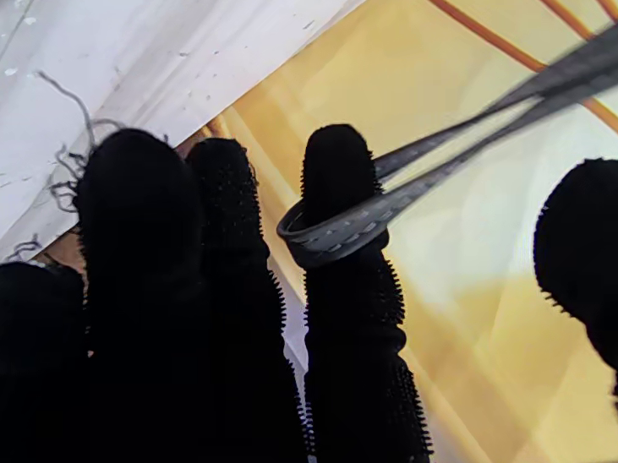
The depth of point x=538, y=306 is 46.5 cm.
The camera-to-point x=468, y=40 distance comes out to 49.7 cm.
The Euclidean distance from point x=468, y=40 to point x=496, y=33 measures 2.8 cm.
